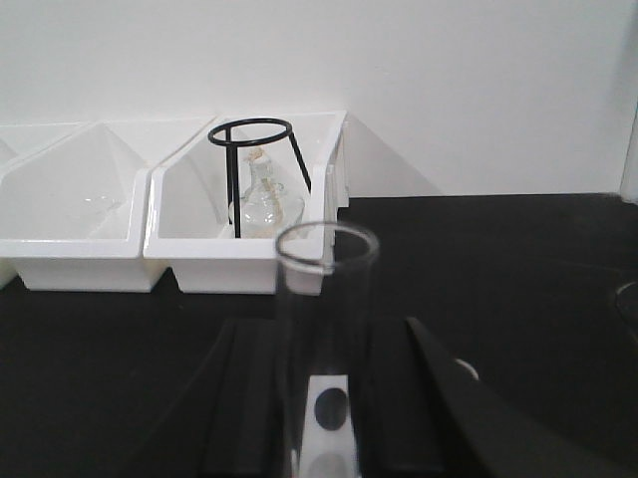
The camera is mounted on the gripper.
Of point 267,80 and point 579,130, point 579,130 is lower.
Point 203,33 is 20.2cm above the tabletop.
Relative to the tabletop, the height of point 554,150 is 5.2cm.
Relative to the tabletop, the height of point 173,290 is 0.0cm.
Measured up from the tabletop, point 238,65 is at 16.6cm.
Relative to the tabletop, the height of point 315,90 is 13.3cm.
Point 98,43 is 19.9cm above the tabletop.
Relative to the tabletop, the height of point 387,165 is 4.0cm.
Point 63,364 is 0.0cm above the tabletop.
